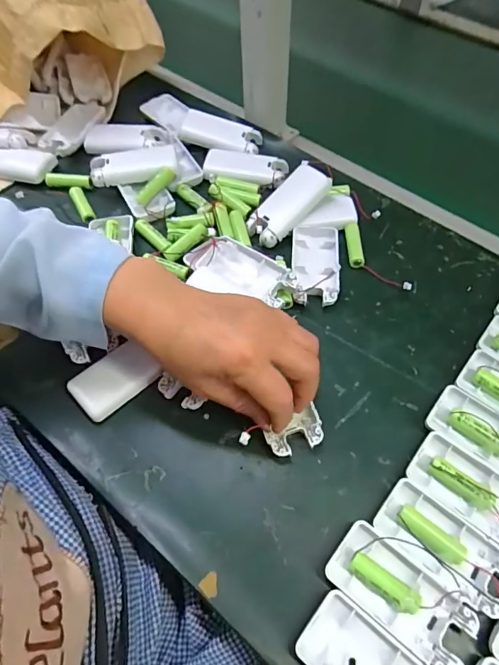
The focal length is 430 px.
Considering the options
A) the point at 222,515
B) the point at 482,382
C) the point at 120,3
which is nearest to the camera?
the point at 222,515

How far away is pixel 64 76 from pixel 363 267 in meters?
0.44

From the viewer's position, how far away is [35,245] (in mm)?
290

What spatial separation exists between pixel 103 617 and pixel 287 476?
160 millimetres

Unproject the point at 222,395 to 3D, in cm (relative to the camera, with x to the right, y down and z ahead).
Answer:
(-1.8, 4.5, 29.9)

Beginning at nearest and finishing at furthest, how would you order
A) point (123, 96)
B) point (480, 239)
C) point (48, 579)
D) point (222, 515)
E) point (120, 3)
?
1. point (48, 579)
2. point (222, 515)
3. point (480, 239)
4. point (120, 3)
5. point (123, 96)

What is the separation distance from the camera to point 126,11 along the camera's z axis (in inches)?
20.41

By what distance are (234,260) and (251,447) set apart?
18.1 centimetres

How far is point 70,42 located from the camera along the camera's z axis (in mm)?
577

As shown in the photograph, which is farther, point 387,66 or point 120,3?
point 387,66

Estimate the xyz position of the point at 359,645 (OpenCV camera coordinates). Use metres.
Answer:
(0.070, 0.200, 0.260)

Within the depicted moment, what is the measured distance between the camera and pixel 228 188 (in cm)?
47.4

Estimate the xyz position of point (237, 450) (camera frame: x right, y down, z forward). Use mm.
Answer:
(-9, 95, 338)

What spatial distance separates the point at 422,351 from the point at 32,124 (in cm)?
52.1

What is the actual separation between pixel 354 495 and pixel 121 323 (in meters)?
0.21

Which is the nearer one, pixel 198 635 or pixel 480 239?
pixel 198 635

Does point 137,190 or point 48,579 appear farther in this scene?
point 137,190

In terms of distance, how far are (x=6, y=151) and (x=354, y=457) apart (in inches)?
19.62

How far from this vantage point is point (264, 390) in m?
0.28

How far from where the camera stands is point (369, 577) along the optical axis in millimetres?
273

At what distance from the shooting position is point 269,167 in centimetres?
48.7

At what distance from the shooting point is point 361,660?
256 mm

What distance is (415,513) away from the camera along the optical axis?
29.3 centimetres
